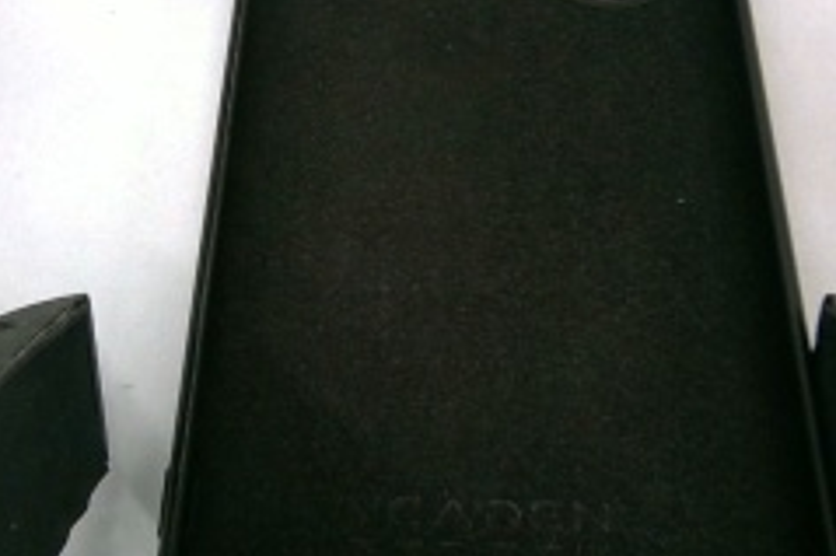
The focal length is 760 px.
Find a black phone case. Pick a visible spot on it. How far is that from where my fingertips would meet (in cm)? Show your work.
Where the fingertips would meet: at (439, 320), depth ≈ 11.2 cm
Black phone case: at (498, 501), depth ≈ 8.2 cm
Forward = object depth - fingertip depth = 8.2 - 11.2 = -3.0 cm
Right of the fingertips ≈ 0.4 cm
Down from the fingertips ≈ 1.8 cm
Distance = √(forward² + right² + down²) = √((-3.0)² + 0.4² + 1.8²) = 3.5 cm
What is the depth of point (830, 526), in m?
0.079
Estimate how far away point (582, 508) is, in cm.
8.1
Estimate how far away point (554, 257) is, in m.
0.109
